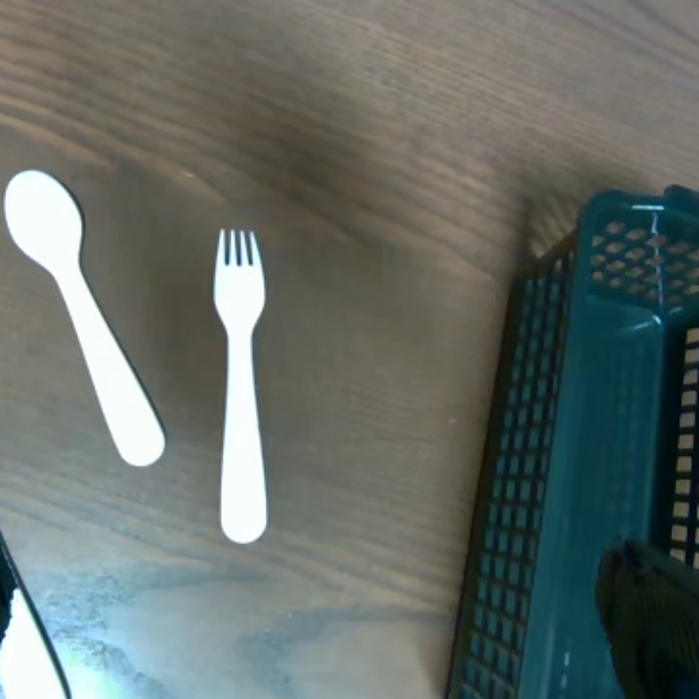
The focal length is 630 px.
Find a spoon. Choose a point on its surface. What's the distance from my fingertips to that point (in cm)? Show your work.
Where the fingertips would meet: pixel (292, 574), depth ≈ 9.5 cm
Spoon: pixel (82, 321), depth ≈ 31.2 cm
Ahead = object depth − fingertip depth = 31.2 − 9.5 = 21.7 cm
Right of the fingertips ≈ -10.6 cm
Down from the fingertips ≈ -4.8 cm
Distance = √(ahead² + right² + down²) = √(21.7² + (-10.6)² + (-4.8)²) = 24.6 cm
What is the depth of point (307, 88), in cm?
36.0
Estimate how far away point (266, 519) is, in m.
0.31
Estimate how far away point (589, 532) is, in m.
0.34
